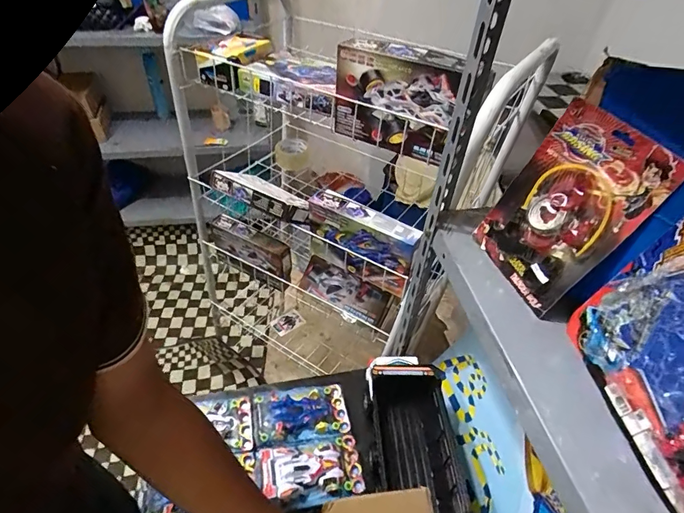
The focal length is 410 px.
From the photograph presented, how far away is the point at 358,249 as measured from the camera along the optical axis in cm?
81.3

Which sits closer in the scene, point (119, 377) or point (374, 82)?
point (119, 377)

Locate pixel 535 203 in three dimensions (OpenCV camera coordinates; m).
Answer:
(0.232, -0.064, 0.493)

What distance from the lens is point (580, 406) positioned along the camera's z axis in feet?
1.47

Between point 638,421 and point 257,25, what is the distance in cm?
185.5

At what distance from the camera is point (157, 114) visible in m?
1.97

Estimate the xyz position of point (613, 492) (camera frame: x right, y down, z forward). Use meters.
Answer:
(0.264, 0.230, 0.400)

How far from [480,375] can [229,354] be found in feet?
3.49

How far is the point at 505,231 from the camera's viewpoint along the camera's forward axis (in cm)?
53.3

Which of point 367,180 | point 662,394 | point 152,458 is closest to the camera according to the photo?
point 662,394

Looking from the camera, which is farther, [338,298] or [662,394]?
[338,298]

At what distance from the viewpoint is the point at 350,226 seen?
0.79m

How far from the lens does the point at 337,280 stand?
1044 mm

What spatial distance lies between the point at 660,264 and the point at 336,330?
1.50m

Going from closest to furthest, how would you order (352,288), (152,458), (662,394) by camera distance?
1. (662,394)
2. (152,458)
3. (352,288)

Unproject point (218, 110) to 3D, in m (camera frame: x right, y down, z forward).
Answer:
(-0.579, -0.687, 1.932)

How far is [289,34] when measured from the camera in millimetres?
1105

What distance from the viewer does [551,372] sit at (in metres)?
0.49

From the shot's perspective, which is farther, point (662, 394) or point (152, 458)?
point (152, 458)

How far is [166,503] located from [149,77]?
1.85 m

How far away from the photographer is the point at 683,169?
37.1 centimetres

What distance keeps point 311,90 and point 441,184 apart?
340 mm

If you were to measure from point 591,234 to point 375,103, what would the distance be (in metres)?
0.37
